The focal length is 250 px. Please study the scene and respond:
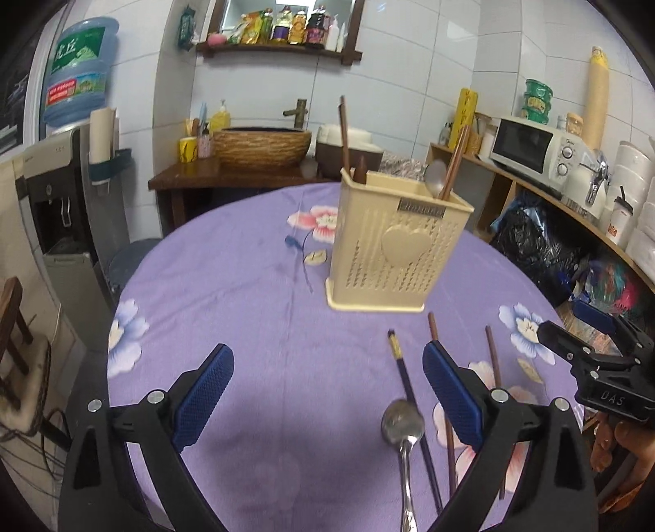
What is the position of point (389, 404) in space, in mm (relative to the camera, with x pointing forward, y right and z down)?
(207, 57, 122)

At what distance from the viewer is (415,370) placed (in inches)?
9.54

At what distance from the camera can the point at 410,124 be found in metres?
1.120

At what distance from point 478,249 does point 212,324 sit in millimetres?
567

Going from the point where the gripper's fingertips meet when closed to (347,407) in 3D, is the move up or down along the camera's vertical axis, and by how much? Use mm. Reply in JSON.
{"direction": "down", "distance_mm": 83}

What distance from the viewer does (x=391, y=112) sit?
1.072 meters

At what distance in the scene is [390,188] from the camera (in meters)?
0.281

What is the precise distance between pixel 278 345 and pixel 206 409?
169mm

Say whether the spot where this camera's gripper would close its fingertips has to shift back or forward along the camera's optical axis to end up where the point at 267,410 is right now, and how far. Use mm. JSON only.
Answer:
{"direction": "forward", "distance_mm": 56}

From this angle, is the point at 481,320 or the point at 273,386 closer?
the point at 273,386

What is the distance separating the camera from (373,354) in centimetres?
25.4

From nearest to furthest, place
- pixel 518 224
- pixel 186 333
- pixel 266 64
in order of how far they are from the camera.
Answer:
pixel 186 333 → pixel 518 224 → pixel 266 64

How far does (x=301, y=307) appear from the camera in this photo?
0.967 ft

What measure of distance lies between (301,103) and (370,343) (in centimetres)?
105.9

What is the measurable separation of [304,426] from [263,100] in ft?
4.069

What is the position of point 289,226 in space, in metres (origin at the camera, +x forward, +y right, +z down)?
(0.452, -0.070, -0.087)

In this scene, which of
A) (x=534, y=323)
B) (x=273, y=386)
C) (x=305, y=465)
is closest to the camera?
(x=305, y=465)

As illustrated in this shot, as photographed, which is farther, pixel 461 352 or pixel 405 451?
pixel 461 352

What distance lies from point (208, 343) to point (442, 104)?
1514 millimetres

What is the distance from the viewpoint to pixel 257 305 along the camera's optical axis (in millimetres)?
283

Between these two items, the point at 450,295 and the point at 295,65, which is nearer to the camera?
the point at 450,295

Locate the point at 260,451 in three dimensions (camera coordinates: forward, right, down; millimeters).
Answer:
(156, -53, 138)

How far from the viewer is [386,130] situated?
112.8cm

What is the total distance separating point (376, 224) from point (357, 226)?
1.9 centimetres

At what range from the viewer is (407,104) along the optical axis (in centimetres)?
104.6

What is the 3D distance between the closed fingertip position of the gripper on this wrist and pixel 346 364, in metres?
0.124

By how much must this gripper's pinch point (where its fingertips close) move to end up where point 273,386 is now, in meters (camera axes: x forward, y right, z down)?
(0.077, -0.049, 0.066)
